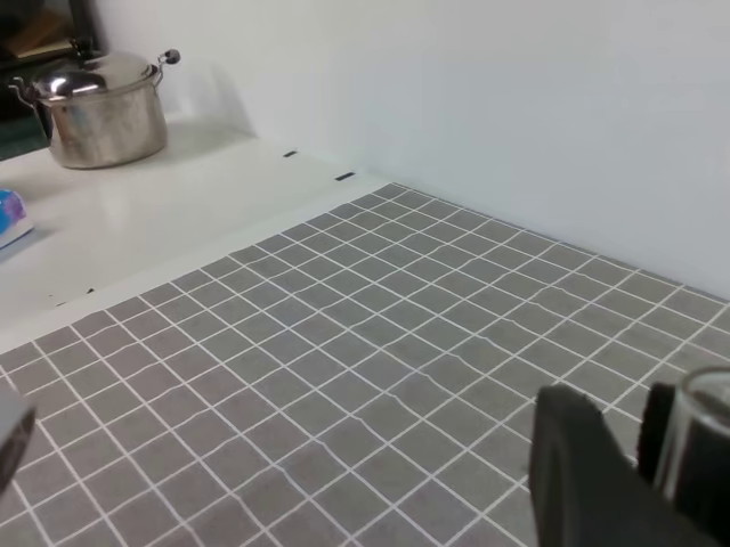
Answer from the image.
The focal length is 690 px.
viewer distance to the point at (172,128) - 132.7 cm
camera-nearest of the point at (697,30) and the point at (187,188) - The point at (697,30)
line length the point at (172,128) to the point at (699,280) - 98.1 cm
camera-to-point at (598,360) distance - 61.3 cm
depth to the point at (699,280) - 69.6 cm
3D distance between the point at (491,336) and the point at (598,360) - 9.7 cm
